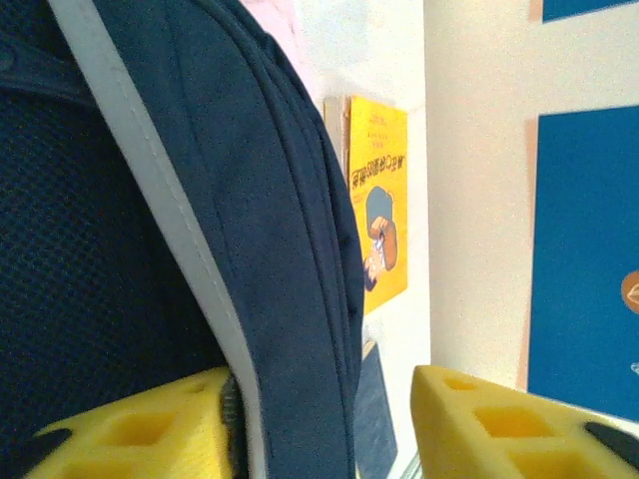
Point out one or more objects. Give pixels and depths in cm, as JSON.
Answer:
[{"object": "yellow book", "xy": [379, 200], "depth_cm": 41.0}]

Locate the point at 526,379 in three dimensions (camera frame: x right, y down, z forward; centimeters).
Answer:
(32.0, 22.1, 60.4)

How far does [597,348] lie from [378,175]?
41.2 cm

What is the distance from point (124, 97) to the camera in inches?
2.85

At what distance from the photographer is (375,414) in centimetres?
45.6

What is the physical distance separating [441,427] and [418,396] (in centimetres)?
1.7

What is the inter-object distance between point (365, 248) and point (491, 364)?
1.264ft

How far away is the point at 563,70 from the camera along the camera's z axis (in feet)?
1.599

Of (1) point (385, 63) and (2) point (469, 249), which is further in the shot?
(2) point (469, 249)

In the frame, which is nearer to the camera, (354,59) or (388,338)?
(354,59)

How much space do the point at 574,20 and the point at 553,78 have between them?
6.6cm

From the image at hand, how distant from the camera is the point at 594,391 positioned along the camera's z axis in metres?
0.552

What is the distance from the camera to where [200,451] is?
0.070m

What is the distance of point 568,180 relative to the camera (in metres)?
0.512

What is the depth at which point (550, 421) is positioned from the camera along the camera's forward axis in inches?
2.58

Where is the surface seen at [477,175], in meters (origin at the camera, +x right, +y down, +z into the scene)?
(0.232, -0.092, 0.576)

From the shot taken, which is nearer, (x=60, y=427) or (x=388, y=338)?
(x=60, y=427)

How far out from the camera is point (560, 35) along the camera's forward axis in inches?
18.93
